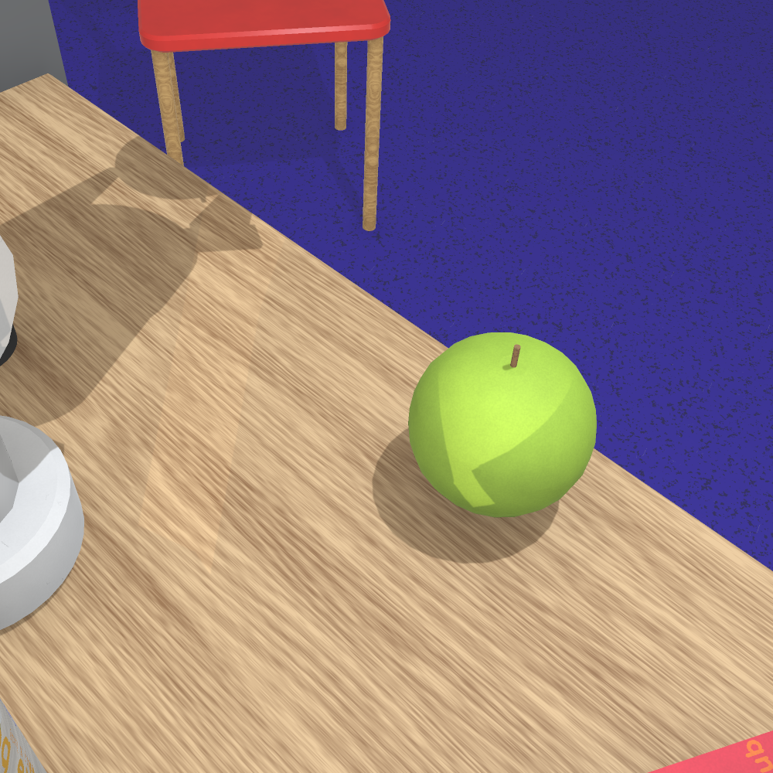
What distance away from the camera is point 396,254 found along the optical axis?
6.397 ft

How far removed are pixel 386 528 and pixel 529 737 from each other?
101mm

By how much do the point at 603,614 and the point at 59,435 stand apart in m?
0.245

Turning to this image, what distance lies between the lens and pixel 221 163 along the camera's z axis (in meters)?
2.136

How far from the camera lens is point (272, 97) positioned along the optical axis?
2.329 meters

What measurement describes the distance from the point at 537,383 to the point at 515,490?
4.2 centimetres

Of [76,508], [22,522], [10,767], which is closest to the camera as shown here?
[10,767]

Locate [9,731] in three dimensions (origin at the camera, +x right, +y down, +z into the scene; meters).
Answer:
(-0.101, 0.093, 0.253)

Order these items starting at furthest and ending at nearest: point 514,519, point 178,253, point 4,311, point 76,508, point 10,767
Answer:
point 178,253 > point 514,519 > point 76,508 > point 4,311 > point 10,767

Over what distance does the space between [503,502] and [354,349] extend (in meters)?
0.131

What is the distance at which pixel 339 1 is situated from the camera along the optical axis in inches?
67.08

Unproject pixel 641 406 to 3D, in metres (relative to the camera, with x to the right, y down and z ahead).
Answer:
(0.458, 0.035, 1.699)

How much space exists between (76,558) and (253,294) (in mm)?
169

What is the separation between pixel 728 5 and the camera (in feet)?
9.044

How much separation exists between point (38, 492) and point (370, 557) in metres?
0.131

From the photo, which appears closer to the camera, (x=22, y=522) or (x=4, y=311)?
(x=4, y=311)

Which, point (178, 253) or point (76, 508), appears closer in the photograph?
point (76, 508)

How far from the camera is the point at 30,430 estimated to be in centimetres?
37.5

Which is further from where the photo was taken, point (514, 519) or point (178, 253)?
point (178, 253)

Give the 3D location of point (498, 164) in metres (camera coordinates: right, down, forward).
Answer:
(0.259, -0.513, 2.178)

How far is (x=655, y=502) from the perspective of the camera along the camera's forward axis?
0.407 metres

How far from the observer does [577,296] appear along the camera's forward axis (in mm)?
1887

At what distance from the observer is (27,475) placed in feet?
1.184
